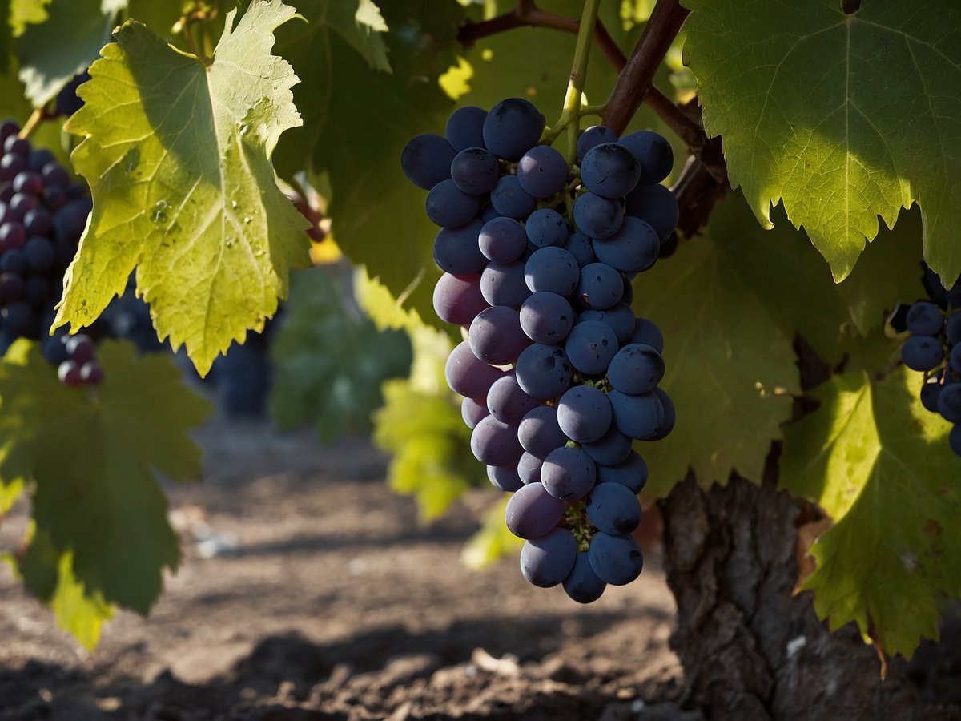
[INFO] the dark purple grape at [629, 247] real width: 17 mm.
[INFO] the dark purple grape at [629, 247] depth from viewpoint: 467 mm.
